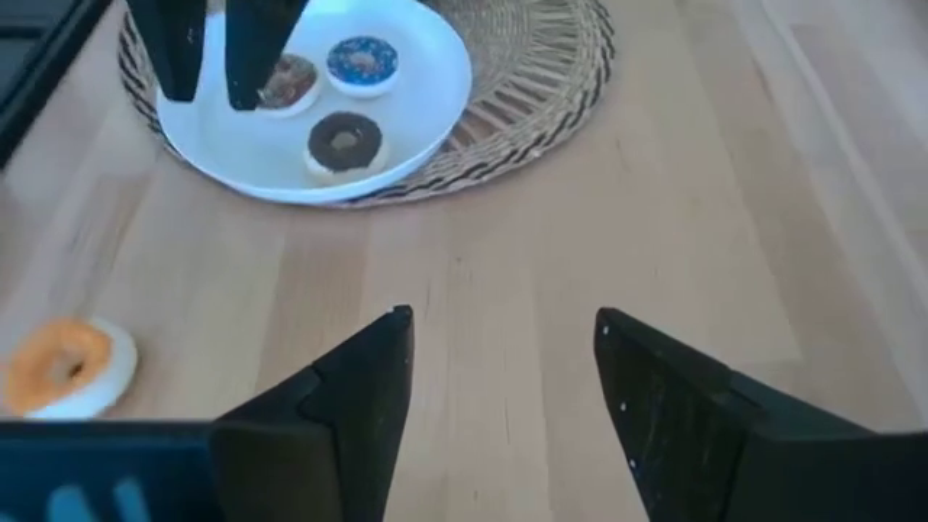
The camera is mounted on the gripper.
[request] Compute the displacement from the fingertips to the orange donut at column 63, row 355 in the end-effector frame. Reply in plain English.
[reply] My fingers reach the orange donut at column 63, row 355 once I move 19.4 cm left, 6.1 cm down and 8.8 cm forward.
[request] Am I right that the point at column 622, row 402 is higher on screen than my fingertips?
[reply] No.
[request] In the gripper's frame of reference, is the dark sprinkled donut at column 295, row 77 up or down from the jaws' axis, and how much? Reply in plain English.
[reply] The TCP, moving up or down in gripper coordinates to center on the dark sprinkled donut at column 295, row 77, needs to go 6.0 cm up.
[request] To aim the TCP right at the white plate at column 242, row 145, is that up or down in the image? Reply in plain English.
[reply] In this camera frame, the fingers aim at the white plate at column 242, row 145 once they move up.
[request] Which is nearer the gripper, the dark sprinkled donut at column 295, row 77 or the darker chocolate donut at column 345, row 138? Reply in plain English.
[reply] Of the two candidates, the darker chocolate donut at column 345, row 138 and the dark sprinkled donut at column 295, row 77, the one nearest the TCP is the darker chocolate donut.
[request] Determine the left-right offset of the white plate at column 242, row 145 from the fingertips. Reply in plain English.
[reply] The lateral offset of the white plate at column 242, row 145 from the gripper fingertips is 14.8 cm left.
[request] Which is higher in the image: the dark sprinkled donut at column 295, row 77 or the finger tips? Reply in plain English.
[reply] In the image, the dark sprinkled donut at column 295, row 77 appears higher than the finger tips.
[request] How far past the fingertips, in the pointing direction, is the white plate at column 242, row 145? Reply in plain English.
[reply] Depth-wise, along the approach, the white plate at column 242, row 145 lies in front of the fingers by 20.2 cm.
